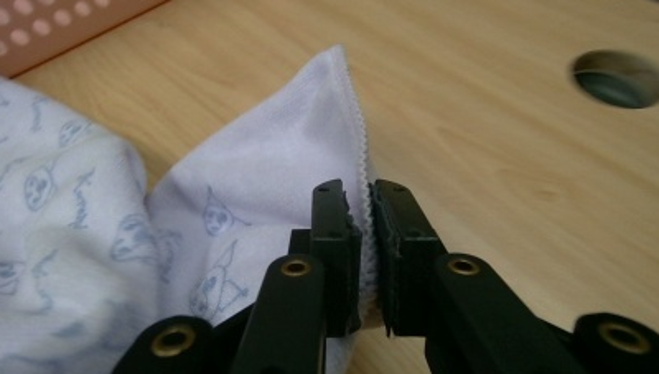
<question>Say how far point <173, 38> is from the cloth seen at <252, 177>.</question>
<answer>The distance is about 0.167m.</answer>
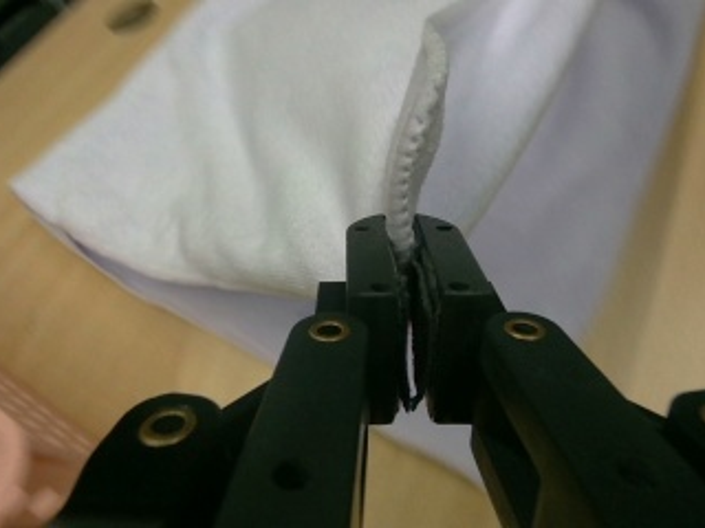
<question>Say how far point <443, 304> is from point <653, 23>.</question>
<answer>The distance is about 0.326m.</answer>
